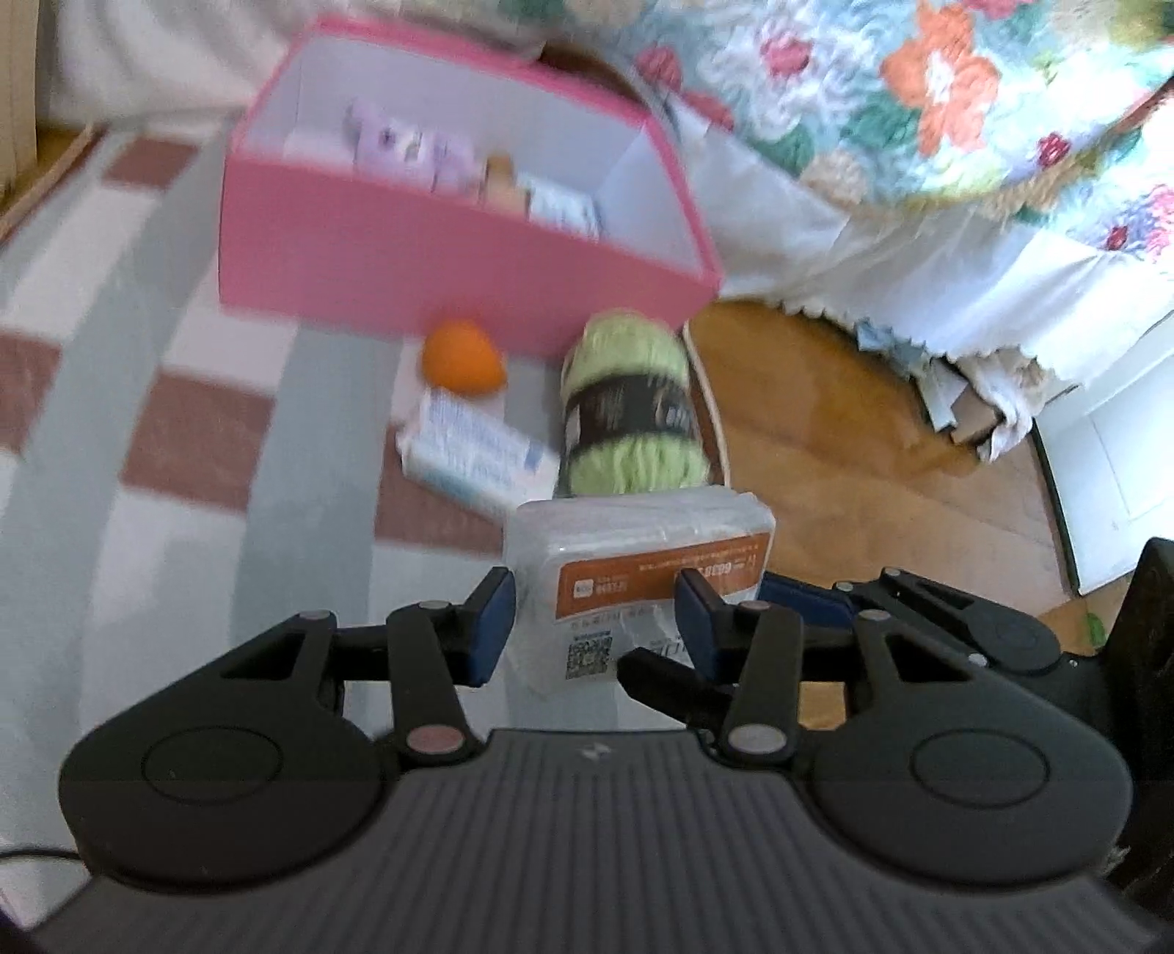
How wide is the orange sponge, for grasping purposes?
4.5 centimetres.
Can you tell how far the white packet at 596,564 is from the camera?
13.8 centimetres.
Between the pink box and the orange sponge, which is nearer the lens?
The pink box.
